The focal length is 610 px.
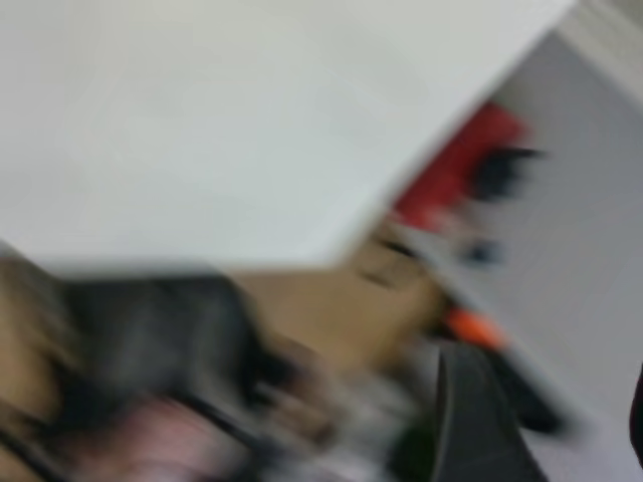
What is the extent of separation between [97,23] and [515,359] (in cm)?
137.1

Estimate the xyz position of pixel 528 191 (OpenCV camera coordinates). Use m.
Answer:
(0.476, -0.136, 1.469)

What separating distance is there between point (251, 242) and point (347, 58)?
0.23 metres

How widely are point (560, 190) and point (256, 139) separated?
110.0 centimetres

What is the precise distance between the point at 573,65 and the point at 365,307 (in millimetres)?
1183

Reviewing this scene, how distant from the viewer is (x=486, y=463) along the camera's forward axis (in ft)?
0.28

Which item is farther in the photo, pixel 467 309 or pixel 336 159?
pixel 467 309

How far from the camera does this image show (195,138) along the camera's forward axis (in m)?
0.46

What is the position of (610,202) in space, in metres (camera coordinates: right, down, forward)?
(0.624, -0.102, 1.375)

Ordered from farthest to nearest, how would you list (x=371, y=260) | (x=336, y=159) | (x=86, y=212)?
(x=371, y=260), (x=336, y=159), (x=86, y=212)

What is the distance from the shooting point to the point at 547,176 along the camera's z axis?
1.45m

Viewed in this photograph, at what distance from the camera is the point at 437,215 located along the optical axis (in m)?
1.59

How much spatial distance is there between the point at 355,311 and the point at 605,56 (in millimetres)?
1319

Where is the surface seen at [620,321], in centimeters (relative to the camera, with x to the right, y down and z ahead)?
(64.4, 16.2, 137.1)

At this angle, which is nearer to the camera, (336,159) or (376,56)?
(376,56)

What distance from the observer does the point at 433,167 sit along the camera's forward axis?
1.56m

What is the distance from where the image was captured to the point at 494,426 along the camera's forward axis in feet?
0.31

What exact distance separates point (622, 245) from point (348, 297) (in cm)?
110.8

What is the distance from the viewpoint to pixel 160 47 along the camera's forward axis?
0.38m

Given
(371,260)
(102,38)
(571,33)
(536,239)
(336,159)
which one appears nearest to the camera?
(102,38)

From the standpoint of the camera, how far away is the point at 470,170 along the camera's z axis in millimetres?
1537

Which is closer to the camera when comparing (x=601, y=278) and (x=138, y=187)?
(x=138, y=187)

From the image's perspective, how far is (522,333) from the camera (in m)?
1.49
